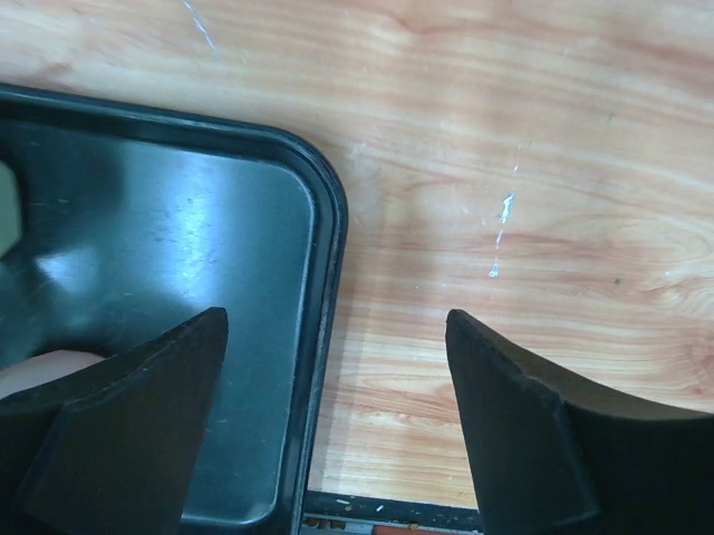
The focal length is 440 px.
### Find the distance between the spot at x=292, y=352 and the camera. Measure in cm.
22.5 cm

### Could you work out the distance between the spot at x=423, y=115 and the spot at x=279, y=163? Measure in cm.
6.9 cm

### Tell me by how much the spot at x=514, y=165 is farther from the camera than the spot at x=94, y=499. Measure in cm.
12.7 cm

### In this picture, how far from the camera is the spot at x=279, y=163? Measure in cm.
19.7 cm

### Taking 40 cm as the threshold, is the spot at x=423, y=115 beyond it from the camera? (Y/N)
N

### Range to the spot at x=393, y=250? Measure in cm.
21.2 cm

